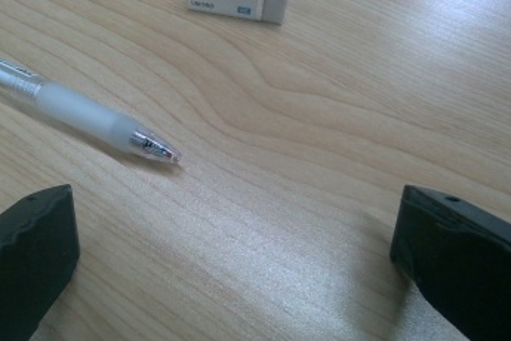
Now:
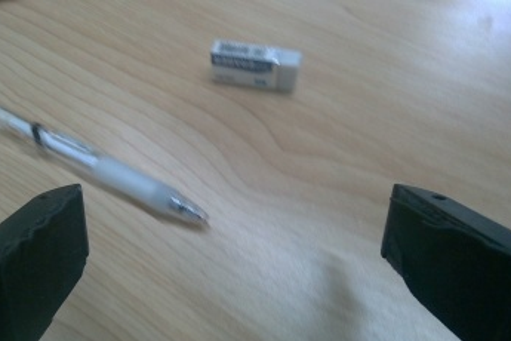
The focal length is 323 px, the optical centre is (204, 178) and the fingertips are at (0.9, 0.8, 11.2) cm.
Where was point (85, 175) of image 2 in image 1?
[27, 108]
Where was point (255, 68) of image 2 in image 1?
out of view
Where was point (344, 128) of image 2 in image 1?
[339, 63]
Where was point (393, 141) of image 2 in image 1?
[393, 78]
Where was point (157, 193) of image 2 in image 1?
[117, 127]
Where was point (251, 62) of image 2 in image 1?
out of view
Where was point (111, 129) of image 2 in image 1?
[64, 58]
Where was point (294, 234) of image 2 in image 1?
[283, 178]
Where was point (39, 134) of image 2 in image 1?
out of view
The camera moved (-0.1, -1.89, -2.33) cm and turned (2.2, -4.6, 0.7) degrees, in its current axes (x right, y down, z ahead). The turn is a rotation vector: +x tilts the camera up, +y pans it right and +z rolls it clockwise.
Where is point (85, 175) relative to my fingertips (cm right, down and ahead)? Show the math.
Match in image 1: (27, 108)
Lens distortion: small
With the camera's turn undone = (27, 108) rotated by (-2.2, 4.6, -0.7) degrees = (60, 125)
Shift in y = 125 - 175 = -50 px
Pixels from centre = 125 - 178 = -53 px
Depth = (focal length * move down - pixels from centre * move ahead) / shift = (323 * (-1.89) - (-53) * (-2.33)) / (-50) = (-610.47 - 123.49) / (-50) = -733.96 / (-50) = 14.7 cm
Right of the camera = (x - centre x) * depth / focal length = (85 - 204) * 14.7 / 323 = -5.4 cm
Down from the camera = (y - centre y) * depth / focal length = (175 - 178) * 14.7 / 323 = -0.1 cm
Offset = (right, down, depth) - fingertips = (-5.4, -0.1, 14.7) - (0.9, 0.8, 11.2) = (-6.3, -0.9, 3.5) cm
Would closing now pinch that exact spot? no
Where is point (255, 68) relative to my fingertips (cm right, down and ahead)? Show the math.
Match in image 1: out of view, so can't triangulate
Estimated depth: about 15.6 cm
Right of the camera = (x - centre x) * depth / focal length = (255 - 204) * 15.6 / 323 = 2.5 cm
Down from the camera = (y - centre y) * depth / focal length = (68 - 178) * 15.6 / 323 = -5.3 cm
Offset = (right, down, depth) - fingertips = (2.5, -5.3, 15.6) - (0.9, 0.8, 11.2) = (1.6, -6.1, 4.4) cm
Would closing now pinch that exact spot? no
